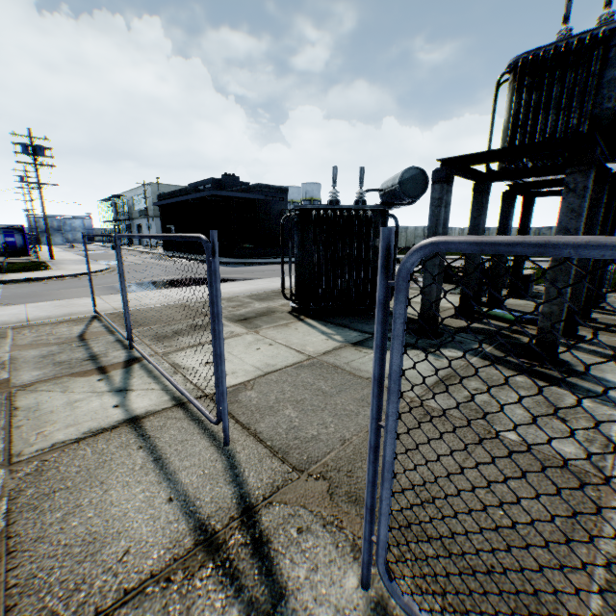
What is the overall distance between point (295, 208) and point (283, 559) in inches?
300

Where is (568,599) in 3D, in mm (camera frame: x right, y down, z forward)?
(1613, 1804, 1908)

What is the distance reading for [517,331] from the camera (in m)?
7.26

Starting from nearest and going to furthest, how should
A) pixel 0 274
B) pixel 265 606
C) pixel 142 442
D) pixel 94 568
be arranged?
1. pixel 265 606
2. pixel 94 568
3. pixel 142 442
4. pixel 0 274

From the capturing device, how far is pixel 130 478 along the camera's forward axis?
2822mm

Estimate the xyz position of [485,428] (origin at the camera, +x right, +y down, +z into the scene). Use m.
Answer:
(2.07, 1.41, 3.59)

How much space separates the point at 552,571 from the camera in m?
2.07

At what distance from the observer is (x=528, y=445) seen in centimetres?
117

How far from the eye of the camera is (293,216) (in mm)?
8133

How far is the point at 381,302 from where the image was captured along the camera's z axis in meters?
1.53

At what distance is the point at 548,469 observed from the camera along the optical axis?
2.97m

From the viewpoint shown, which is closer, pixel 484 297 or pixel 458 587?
pixel 458 587

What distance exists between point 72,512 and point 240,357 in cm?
329

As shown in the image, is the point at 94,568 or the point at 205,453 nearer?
the point at 94,568

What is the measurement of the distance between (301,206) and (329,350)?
4.11 meters

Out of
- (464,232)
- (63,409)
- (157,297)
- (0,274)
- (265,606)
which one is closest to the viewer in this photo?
(265,606)

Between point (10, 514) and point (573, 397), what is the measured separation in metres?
6.35

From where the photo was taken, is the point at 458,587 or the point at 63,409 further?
the point at 63,409

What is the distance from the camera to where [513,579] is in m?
2.01

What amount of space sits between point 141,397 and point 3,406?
1684mm

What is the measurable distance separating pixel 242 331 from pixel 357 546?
5383 millimetres

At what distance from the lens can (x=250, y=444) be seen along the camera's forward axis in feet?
10.8

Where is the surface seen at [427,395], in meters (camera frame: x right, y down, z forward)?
(1.69, 1.23, 4.34)
